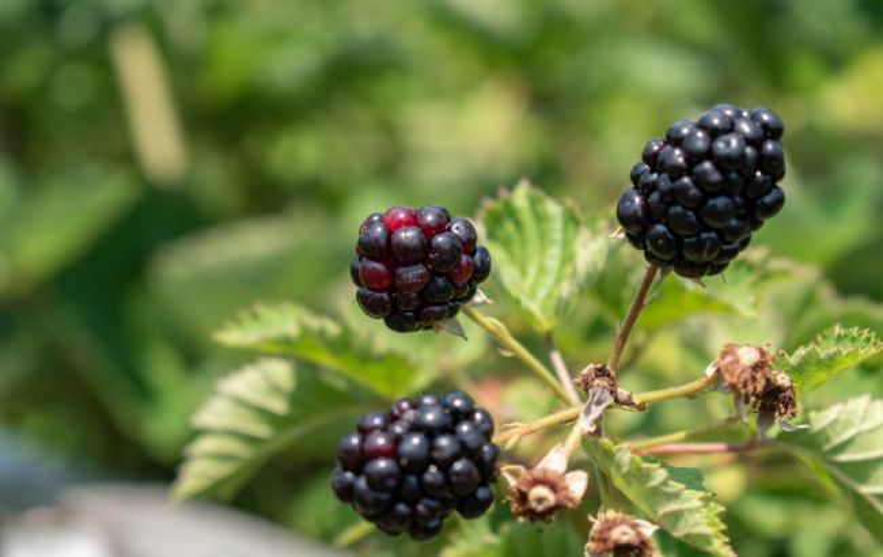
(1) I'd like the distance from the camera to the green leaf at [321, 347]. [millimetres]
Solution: 263 mm or so.
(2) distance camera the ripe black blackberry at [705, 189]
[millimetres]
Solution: About 213 mm from the camera.
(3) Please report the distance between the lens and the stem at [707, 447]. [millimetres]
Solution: The camera is 236 mm from the stem at [707, 447].
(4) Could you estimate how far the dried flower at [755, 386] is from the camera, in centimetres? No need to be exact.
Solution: That's 21 cm.
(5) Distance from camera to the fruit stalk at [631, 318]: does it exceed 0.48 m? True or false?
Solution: False.
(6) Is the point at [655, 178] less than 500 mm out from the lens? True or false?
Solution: True.
